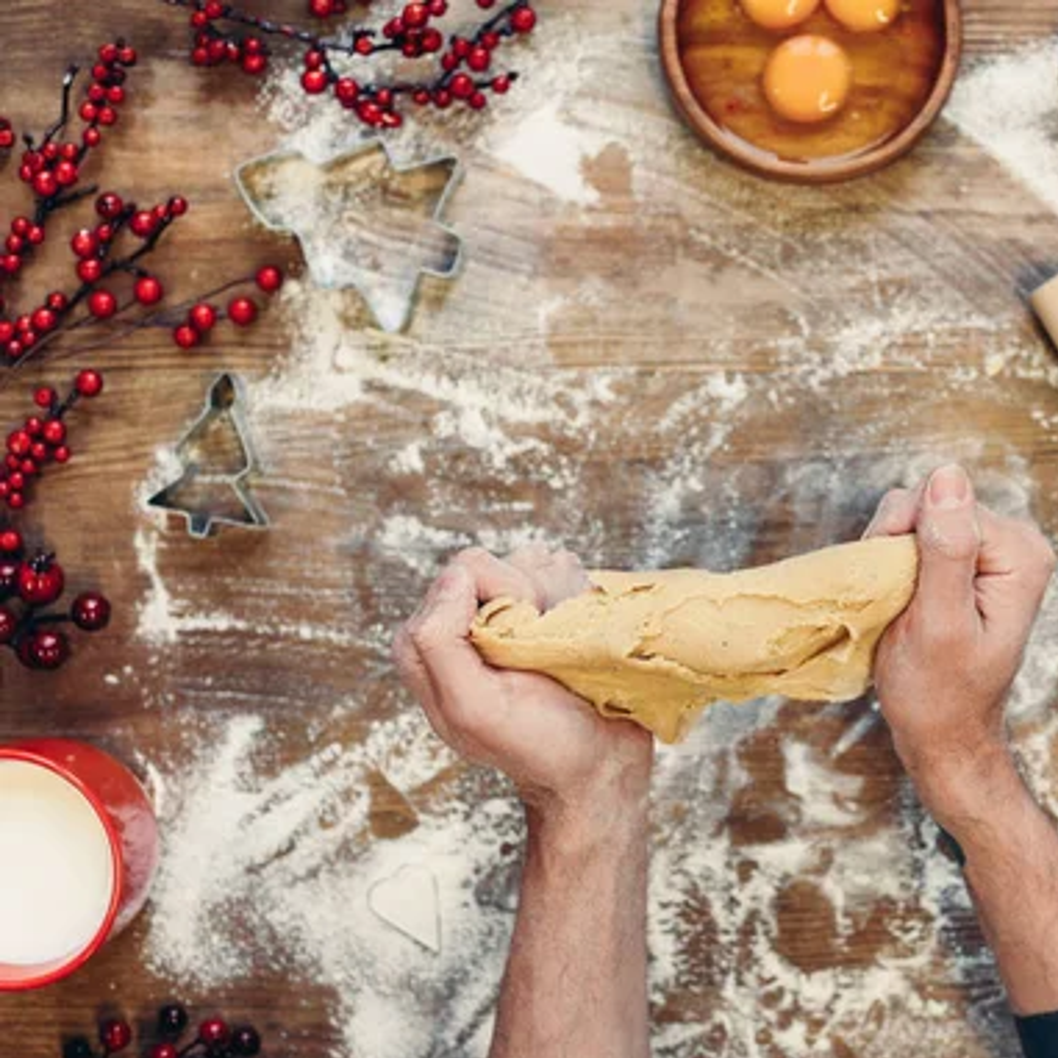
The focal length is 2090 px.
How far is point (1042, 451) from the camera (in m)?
1.068
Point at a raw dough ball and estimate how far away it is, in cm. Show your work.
Location: (712, 631)
Edge pixels: (490, 659), (912, 598)
Size in the image = sqrt((912 - 490)^2 + (659 - 598)^2) = 426 px
Physical size ≈ 18.9 cm
Distance from the camera = focal length * physical size / size in the image = 2090 * 18.9 / 426 = 92.7 cm
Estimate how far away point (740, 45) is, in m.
1.049
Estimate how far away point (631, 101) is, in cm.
105.9
